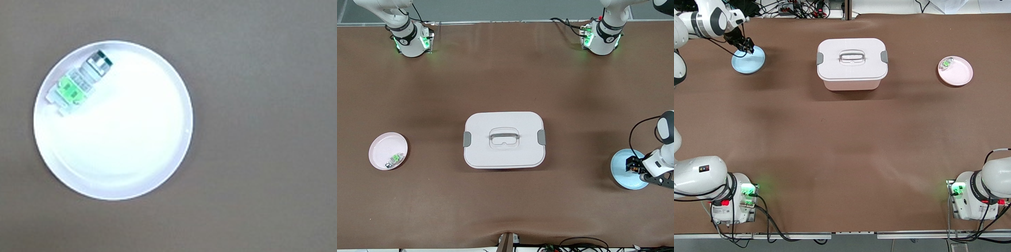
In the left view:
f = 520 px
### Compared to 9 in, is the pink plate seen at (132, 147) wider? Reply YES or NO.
NO

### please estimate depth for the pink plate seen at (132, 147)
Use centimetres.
Roughly 62.0 cm from the viewpoint.

